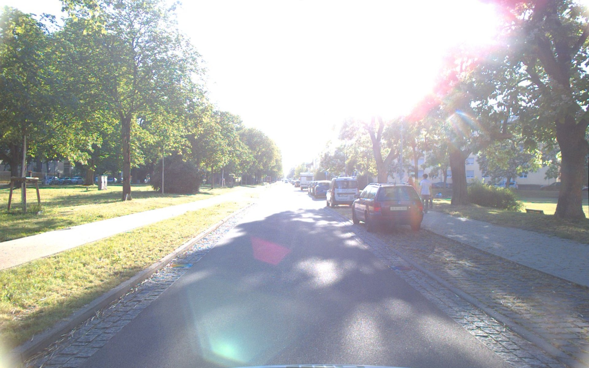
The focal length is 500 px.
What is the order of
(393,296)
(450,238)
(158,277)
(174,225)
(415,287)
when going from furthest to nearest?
(174,225)
(450,238)
(158,277)
(415,287)
(393,296)

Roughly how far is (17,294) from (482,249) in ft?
30.7

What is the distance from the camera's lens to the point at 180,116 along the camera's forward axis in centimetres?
2377

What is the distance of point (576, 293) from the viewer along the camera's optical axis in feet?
22.9

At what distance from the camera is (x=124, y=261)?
29.7ft

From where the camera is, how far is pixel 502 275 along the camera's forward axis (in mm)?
8412

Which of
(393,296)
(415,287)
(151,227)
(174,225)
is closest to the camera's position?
(393,296)

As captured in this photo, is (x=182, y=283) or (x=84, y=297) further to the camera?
(x=182, y=283)

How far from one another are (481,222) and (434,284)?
408 inches

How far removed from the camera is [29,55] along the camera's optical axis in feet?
51.8

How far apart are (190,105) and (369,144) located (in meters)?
31.4

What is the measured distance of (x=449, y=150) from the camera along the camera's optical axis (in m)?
24.8

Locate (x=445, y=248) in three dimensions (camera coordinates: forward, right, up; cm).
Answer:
(1180, 348, -154)

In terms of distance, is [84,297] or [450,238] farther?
[450,238]

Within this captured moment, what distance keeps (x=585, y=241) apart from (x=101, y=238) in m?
11.6

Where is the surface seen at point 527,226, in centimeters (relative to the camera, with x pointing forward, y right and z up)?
(1500, 691, -132)

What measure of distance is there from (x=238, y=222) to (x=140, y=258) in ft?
30.3

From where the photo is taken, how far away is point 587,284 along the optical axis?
745 centimetres

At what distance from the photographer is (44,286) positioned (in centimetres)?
671

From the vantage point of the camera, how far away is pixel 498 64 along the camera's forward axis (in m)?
17.9

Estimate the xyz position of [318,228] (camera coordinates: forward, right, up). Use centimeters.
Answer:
(1662, 66, -151)

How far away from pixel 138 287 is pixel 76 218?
10017mm

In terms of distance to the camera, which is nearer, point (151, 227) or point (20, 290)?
point (20, 290)
